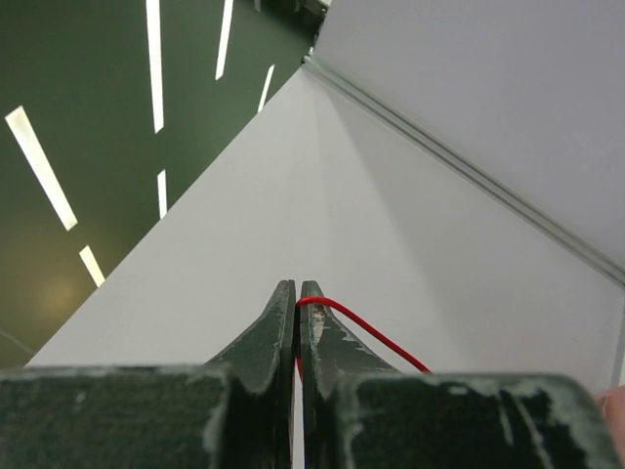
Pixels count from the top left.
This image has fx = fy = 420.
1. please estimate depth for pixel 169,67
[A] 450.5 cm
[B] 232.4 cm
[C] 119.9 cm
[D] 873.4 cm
B
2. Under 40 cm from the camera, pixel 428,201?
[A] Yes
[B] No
B
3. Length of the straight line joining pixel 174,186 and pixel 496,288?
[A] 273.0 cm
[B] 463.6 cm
A
